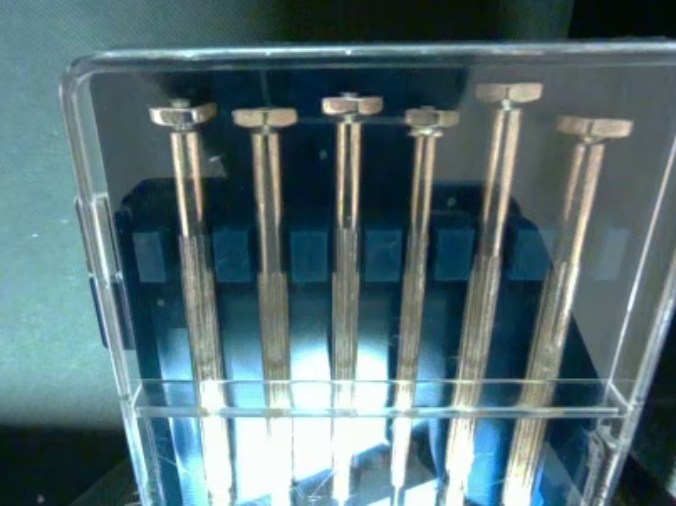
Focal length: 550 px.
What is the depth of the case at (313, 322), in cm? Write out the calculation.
Real span ≈ 7.1 cm
Opposite edges: (100, 325), (667, 318)
Span in pixels = sqrt((667 - 100)^2 + (325 - 318)^2) = 567 px
Distance = focal length * real span / span in pixels = 550 * 7.1 / 567 = 6.9 cm
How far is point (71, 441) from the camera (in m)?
0.184
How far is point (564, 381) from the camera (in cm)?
7.1
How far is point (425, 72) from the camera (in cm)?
5.9
